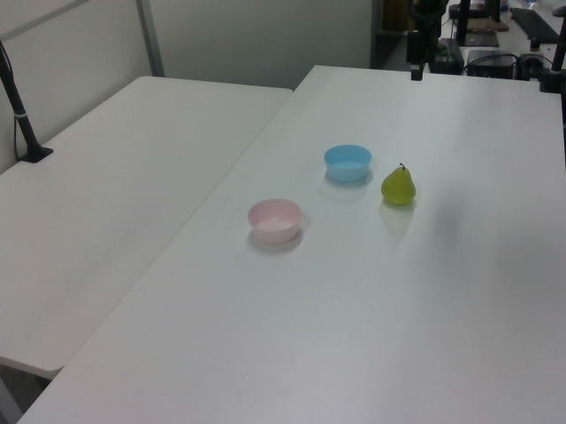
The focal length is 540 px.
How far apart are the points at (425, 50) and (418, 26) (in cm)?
4.9
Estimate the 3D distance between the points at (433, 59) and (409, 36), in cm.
14.3
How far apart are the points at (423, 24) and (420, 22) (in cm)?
0.6
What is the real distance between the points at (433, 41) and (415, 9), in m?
0.12
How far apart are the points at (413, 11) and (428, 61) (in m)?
0.15
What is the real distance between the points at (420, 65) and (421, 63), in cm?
1.0
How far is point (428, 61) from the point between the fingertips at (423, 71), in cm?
4.4
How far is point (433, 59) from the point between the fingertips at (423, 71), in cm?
4.5
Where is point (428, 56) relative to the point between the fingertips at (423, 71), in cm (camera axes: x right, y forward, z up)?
1.7, 2.3, 3.6
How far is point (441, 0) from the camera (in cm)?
99.2
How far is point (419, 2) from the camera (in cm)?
99.1
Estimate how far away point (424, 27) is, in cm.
101.4
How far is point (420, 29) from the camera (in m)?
1.02
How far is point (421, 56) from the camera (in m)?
1.03
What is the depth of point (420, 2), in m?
0.99
